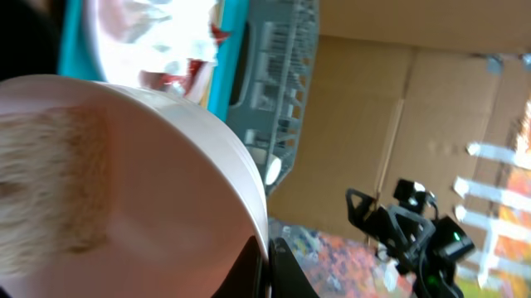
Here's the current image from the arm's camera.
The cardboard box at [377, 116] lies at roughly 0.992 metres from the camera.
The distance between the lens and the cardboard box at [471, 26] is 0.760 metres.
